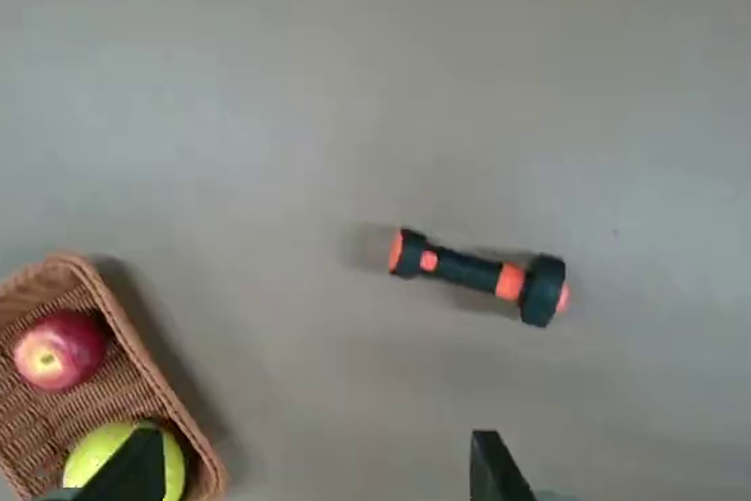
the scanner at pixel (470, 272) horizontal side vs hand = right
TCP to the scanner at pixel (470, 272) along tool axis (mm) = 354
